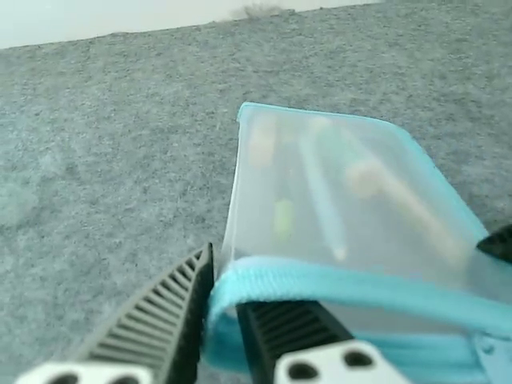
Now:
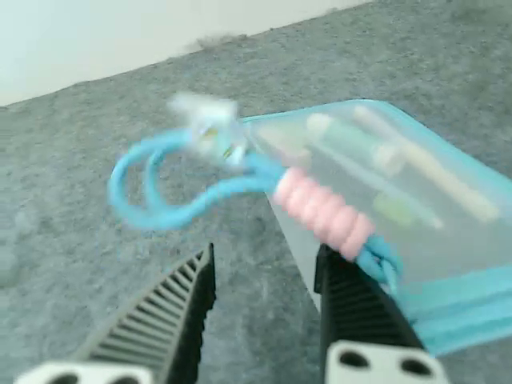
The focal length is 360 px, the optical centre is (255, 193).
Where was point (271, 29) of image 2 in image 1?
[321, 8]
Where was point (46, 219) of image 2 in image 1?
[72, 166]
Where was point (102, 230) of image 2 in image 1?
[126, 186]
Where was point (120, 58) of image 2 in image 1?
[163, 13]
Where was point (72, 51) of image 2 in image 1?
out of view
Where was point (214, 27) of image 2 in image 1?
out of view
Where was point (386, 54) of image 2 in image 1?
[439, 53]
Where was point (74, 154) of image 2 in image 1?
[105, 105]
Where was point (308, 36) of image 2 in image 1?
[359, 21]
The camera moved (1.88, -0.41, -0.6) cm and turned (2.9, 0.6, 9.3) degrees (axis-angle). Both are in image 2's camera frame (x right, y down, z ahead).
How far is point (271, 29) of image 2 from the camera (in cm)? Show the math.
Match in image 1: (321, 8)
Lens distortion: small
Without the rotation = (321, 8) rotated by (-2.9, -0.6, -9.3) degrees = (287, 23)
Shift in x = 287 - 271 = 16 px
Pixels from centre = 287 - 255 = 32 px
Depth = (focal length * move right - pixels from centre * move ahead) / shift = (360 * 1.88 - 32 * (-0.6)) / 16 = (676.8 - (-19.2)) / 16 = 696 / 16 = 43.5 cm
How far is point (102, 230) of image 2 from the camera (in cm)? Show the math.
Match in image 1: (126, 186)
Lens distortion: small
Without the rotation = (126, 186) rotated by (-2.9, -0.6, -9.3) degrees = (124, 226)
Shift in x = 124 - 102 = 22 px
Pixels from centre = 124 - 255 = -131 px
Depth = (focal length * move right - pixels from centre * move ahead) / shift = (360 * 1.88 - (-131) * (-0.6)) / 22 = (676.8 - 78.6) / 22 = 598.2 / 22 = 27.2 cm
